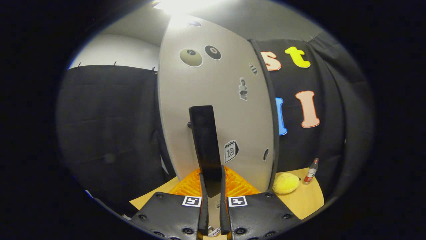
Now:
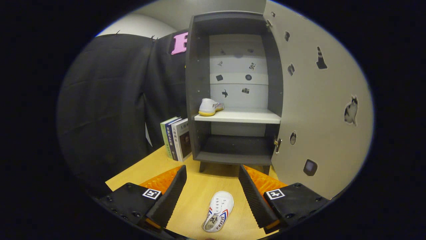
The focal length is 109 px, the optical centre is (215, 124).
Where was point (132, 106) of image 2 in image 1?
[148, 142]
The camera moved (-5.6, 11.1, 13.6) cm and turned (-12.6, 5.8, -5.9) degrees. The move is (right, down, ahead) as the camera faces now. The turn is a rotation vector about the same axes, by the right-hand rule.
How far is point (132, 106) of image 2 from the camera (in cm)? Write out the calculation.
Match in image 1: (148, 142)
Lens distortion: too large to triangulate
Depth ≈ 72.7 cm
